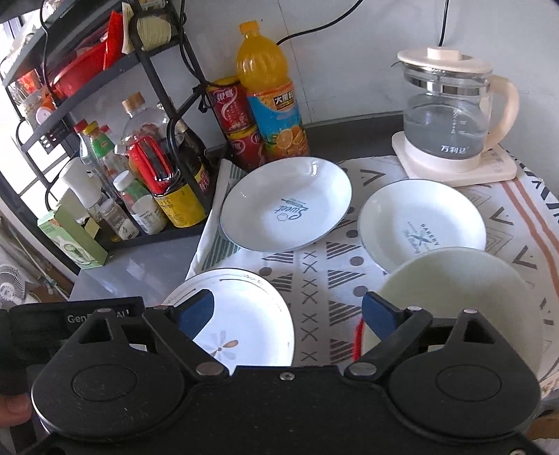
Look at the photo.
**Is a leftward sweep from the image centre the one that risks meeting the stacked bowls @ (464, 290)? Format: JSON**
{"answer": "no"}

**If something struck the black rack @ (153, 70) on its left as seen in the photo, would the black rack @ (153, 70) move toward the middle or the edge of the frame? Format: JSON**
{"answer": "the middle"}

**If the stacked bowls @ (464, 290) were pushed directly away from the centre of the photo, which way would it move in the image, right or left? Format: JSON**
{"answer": "right"}

